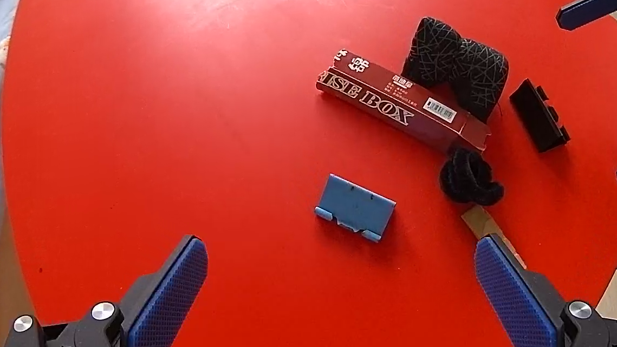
**Which way across the photo must the black folded stand at (x=538, y=115) be dragged so that it reaches the long dark-red carton at (x=402, y=107)? Answer right or left.**
Left.

**The black folded stand at (x=538, y=115) is where the blue folded stand at (x=354, y=210) has to end up. Which way does it move, left or right?**
Right.

**In the image, is the black folded stand at (x=538, y=115) down or up with respect to the blue folded stand at (x=354, y=210)?**
Up.

**As the frame is displayed, does the blue folded stand at (x=354, y=210) sit down or up from the long dark-red carton at (x=402, y=107)?**
Down.

**At a 1.2 in opening, is the blue folded stand at (x=354, y=210) too wide for the gripper fingers?**
Nope.

